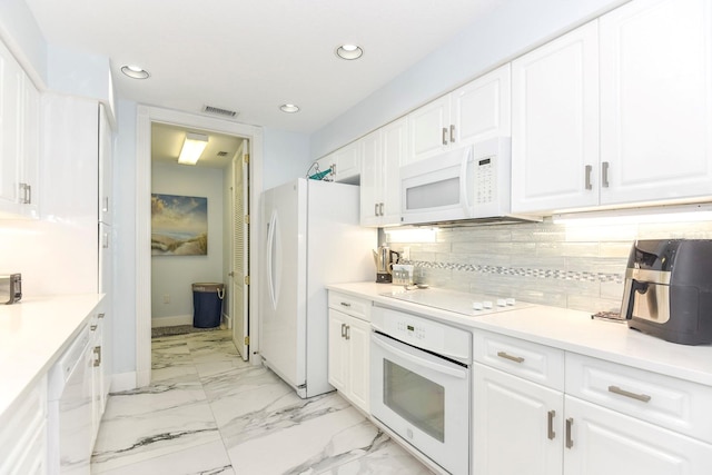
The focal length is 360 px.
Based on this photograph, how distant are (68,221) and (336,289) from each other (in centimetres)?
173

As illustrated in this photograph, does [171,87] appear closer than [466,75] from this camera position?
No

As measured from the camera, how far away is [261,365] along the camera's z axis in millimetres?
3529

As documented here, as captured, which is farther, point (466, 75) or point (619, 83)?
point (466, 75)

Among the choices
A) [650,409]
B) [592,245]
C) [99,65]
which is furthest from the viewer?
[99,65]

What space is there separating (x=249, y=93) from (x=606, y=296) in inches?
105

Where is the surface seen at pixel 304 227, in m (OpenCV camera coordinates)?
(-0.40, -0.08, 2.78)

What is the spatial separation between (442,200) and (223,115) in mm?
2239

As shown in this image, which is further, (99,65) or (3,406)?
(99,65)

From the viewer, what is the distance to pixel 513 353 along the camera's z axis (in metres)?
1.43

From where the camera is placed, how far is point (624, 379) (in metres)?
1.10

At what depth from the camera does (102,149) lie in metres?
2.30

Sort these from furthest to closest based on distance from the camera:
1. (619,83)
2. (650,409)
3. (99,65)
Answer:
(99,65)
(619,83)
(650,409)

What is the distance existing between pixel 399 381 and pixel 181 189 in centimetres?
457

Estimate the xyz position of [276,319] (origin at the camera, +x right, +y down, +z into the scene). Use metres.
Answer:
(-0.68, 0.71, 3.12)

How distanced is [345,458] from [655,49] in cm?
231

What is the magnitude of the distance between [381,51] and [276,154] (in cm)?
178

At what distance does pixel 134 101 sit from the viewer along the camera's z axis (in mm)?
2996

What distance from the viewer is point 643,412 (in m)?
1.06

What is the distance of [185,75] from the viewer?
98.8 inches

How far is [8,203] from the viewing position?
1.70 meters

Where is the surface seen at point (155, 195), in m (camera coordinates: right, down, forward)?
(-2.84, -0.60, 5.14)

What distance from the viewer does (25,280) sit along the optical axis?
2098 millimetres
